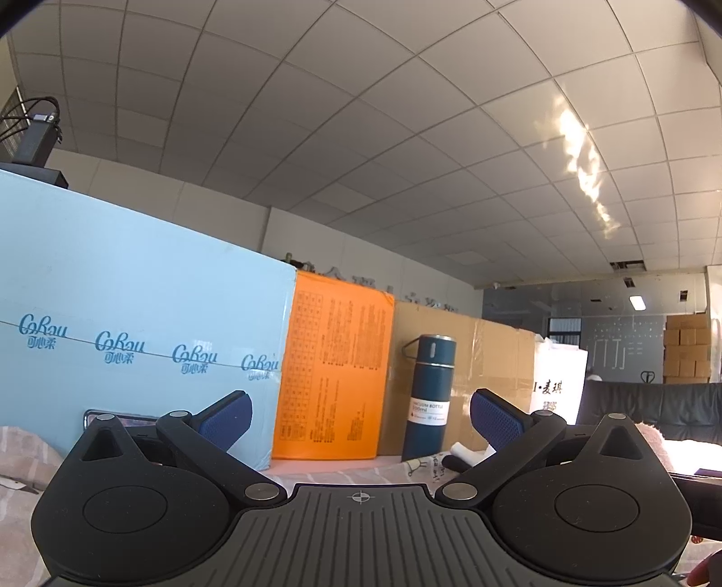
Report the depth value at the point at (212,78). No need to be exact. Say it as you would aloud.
one hundred seventy-eight centimetres
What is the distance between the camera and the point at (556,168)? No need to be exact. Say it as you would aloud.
two hundred twenty-nine centimetres
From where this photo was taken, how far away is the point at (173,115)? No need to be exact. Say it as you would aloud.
two hundred fifteen centimetres
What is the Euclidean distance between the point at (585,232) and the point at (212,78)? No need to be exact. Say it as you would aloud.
three hundred ninety-two centimetres
